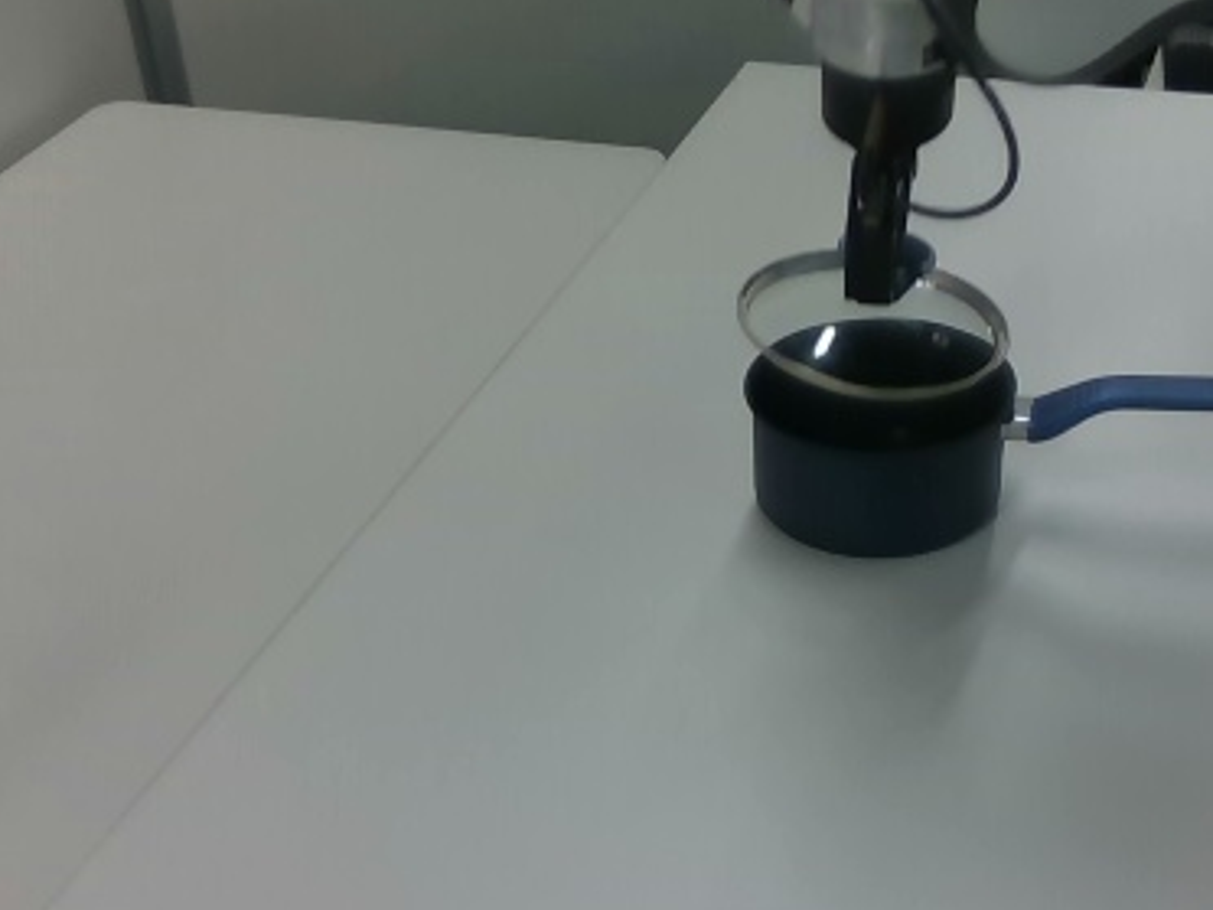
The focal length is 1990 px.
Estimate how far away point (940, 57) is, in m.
1.057
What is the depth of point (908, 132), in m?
1.096
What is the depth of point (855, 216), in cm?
110.9
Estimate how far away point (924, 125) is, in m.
1.096
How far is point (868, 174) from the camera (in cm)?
112.0
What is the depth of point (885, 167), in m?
1.113
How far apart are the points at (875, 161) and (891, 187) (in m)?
0.018
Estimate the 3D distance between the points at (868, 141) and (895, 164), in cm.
2.3
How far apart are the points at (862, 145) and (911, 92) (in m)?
0.044
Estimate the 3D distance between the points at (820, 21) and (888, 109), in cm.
6.1
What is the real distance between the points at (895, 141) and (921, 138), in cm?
1.5
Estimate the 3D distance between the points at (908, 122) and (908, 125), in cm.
0.2
